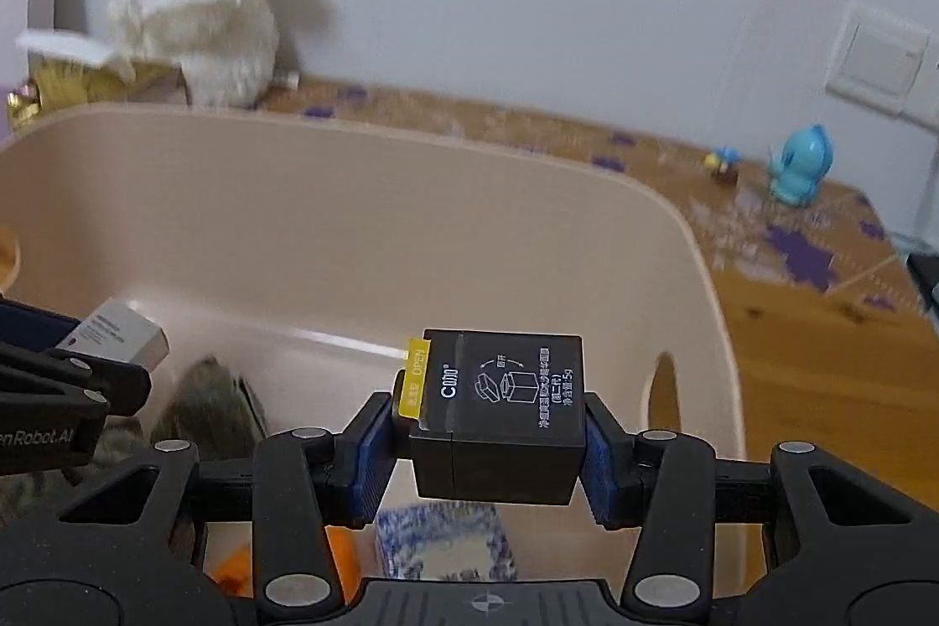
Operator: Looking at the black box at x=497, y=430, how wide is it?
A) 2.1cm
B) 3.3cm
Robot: B) 3.3cm
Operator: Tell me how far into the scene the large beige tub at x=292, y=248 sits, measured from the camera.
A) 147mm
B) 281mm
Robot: B) 281mm
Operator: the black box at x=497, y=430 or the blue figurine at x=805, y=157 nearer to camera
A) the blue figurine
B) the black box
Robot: B) the black box
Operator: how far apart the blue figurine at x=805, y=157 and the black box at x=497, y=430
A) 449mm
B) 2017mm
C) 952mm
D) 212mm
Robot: A) 449mm
